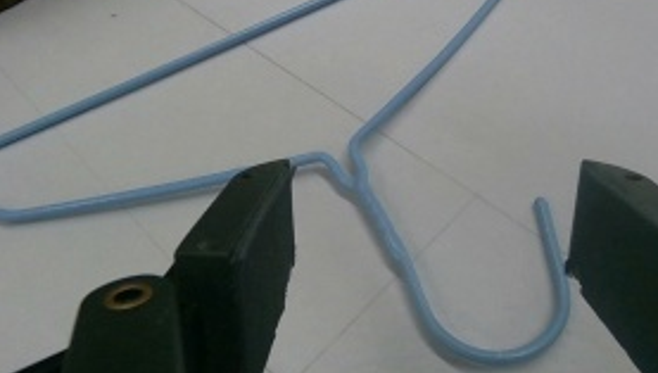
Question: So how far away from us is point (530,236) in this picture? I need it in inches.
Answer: Roughly 6.8in

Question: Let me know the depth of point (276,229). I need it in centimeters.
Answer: Roughly 9.0cm

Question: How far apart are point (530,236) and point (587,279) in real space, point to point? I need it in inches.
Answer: Roughly 3.2in

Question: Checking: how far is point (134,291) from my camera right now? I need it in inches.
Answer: Roughly 2.9in

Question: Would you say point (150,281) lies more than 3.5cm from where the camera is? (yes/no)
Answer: Yes

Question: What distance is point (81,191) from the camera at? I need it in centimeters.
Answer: Roughly 22.2cm

